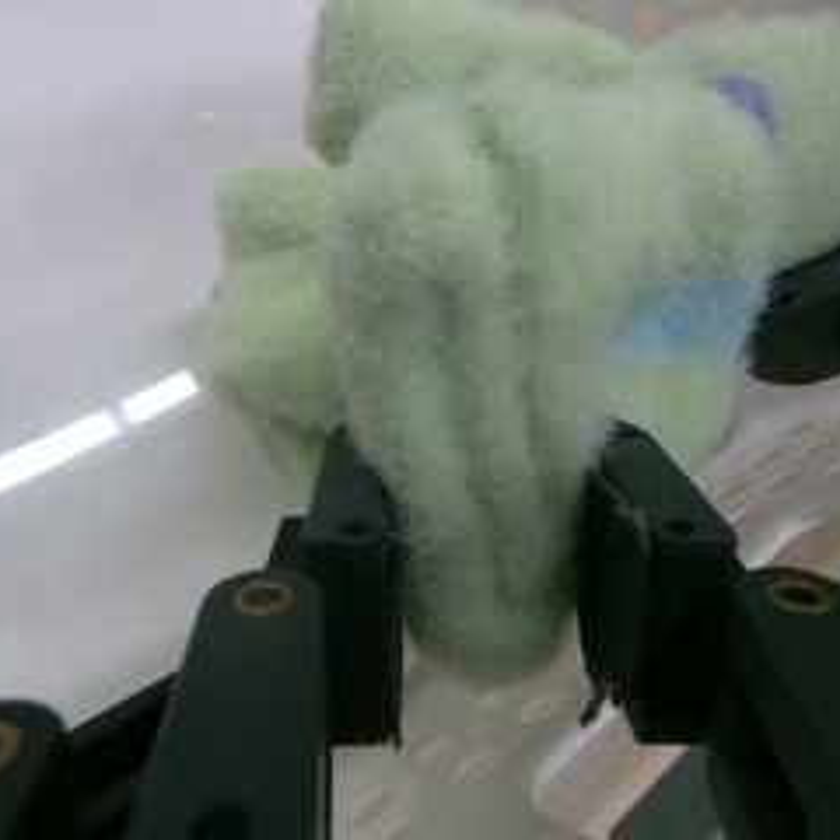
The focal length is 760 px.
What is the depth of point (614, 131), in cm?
7.9
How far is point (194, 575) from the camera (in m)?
0.148
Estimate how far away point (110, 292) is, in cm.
15.7
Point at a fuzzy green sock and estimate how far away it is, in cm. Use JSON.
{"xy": [523, 334], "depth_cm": 7.9}
